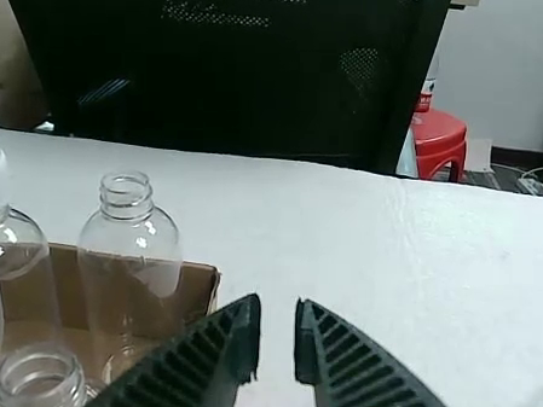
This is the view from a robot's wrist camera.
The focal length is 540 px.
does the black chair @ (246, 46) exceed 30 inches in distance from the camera no
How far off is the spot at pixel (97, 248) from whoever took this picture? about 9.3 inches
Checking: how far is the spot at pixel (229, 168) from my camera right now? about 19.6 inches
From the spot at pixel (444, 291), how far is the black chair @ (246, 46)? about 14.0 inches
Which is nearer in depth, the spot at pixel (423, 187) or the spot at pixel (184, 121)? the spot at pixel (423, 187)
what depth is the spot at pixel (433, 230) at about 17.4 inches
